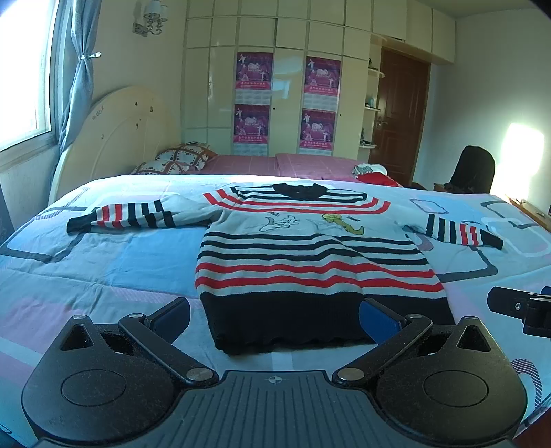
The camera sees the point at (x=93, y=103) at a depth of 0.98 meters.
Measured from the camera, the point at (x=304, y=109) is 2.68 meters away.
The point at (x=459, y=109) lies at roughly 2.53 meters from the camera.
Relative to the camera, the point at (x=455, y=188) sits at a depth of 2.45 meters.
